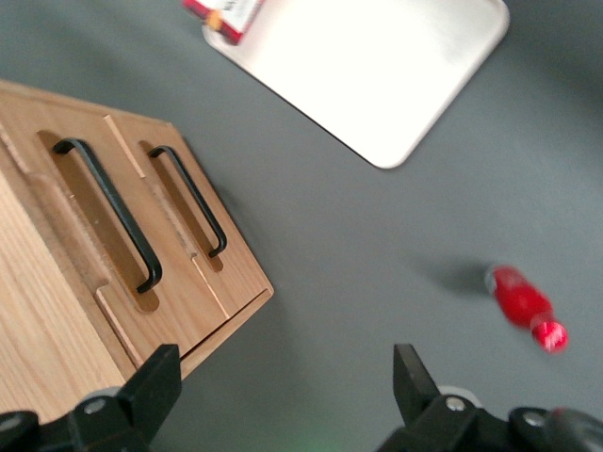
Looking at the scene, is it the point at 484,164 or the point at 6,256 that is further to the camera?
the point at 484,164

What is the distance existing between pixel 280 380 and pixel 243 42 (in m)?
0.57

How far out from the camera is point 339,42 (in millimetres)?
535

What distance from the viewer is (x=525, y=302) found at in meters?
0.41

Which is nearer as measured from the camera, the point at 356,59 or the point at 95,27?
the point at 356,59

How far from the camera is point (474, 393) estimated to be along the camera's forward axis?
1.857 ft

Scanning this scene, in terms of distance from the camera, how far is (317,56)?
0.55 metres

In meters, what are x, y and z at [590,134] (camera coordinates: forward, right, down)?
(0.477, 0.377, -0.122)

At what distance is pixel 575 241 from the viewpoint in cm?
50.1

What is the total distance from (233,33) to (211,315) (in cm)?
41.0

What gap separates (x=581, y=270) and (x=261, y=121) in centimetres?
52.0

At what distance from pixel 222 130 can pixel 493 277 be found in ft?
1.55

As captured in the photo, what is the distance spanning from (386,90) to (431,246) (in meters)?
0.24

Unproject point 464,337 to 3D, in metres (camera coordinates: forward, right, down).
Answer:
(0.557, 0.245, 0.172)

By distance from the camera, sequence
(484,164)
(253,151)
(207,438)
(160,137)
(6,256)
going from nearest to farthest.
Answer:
(6,256)
(484,164)
(160,137)
(253,151)
(207,438)

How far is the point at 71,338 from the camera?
30.2cm

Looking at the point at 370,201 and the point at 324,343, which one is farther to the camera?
the point at 324,343

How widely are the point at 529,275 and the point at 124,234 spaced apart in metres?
0.54

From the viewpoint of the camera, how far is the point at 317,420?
0.64 meters

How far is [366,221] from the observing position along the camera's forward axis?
22.35 inches

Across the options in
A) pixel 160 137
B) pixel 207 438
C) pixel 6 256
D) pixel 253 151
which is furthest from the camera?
pixel 207 438

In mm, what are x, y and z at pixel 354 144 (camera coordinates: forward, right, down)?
(552, 74, -124)

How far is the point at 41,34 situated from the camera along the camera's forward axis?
25.78 inches
